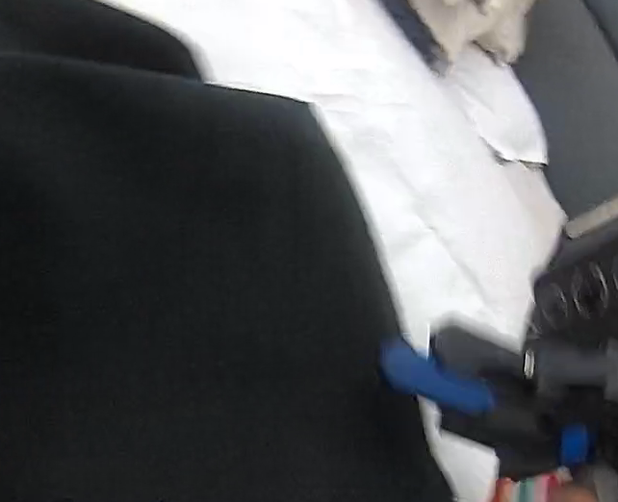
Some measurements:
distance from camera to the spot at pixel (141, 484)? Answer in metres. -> The spot at pixel (141, 484) sits about 0.128 m away.
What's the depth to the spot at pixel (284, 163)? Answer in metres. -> 0.219 m from the camera.
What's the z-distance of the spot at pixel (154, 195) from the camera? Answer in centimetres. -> Maybe 16.0 cm.
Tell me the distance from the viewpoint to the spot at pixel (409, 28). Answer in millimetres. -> About 973 mm.
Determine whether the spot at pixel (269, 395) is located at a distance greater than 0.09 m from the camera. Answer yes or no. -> yes
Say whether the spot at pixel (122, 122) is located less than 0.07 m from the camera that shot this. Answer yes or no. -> no
